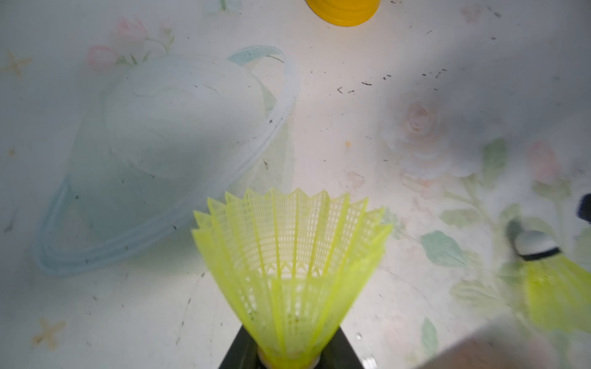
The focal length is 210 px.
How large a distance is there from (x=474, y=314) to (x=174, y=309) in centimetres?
27.3

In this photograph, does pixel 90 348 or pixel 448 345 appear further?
pixel 448 345

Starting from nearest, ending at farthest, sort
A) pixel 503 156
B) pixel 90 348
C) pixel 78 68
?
1. pixel 90 348
2. pixel 78 68
3. pixel 503 156

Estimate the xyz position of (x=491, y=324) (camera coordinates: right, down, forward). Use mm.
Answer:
(195, 114, 197)

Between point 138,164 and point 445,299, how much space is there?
30.4cm

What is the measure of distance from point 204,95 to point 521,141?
1.093 ft

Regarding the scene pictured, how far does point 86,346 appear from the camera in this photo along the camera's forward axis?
16.2cm

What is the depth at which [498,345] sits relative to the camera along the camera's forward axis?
19.6cm

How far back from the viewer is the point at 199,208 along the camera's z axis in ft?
0.595

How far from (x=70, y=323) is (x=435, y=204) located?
1.089 feet

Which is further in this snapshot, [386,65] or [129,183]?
[386,65]

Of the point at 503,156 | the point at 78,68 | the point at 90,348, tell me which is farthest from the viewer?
the point at 503,156

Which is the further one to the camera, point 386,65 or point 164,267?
point 386,65

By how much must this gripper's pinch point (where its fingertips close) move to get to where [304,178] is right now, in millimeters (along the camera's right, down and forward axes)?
(14, -66, 99)

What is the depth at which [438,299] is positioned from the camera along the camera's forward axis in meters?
0.195

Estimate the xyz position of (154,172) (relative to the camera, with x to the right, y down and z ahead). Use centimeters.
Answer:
(-11.7, -2.0, 18.1)

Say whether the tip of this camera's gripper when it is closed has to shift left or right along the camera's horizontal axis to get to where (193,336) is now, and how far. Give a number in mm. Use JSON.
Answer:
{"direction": "left", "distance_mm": 79}

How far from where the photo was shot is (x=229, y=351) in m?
0.070

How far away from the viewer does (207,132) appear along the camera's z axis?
190 millimetres

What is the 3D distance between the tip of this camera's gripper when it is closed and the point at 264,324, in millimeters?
45

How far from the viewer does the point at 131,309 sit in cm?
16.8

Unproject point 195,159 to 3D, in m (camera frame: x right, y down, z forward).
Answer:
(-0.084, -0.031, 0.186)

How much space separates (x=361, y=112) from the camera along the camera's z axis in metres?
0.207

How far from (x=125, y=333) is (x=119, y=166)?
0.128 meters

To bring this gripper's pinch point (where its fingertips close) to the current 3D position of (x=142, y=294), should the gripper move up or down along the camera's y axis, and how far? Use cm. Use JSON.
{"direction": "down", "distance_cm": 2.4}

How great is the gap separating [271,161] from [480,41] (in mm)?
268

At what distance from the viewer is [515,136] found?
0.223 meters
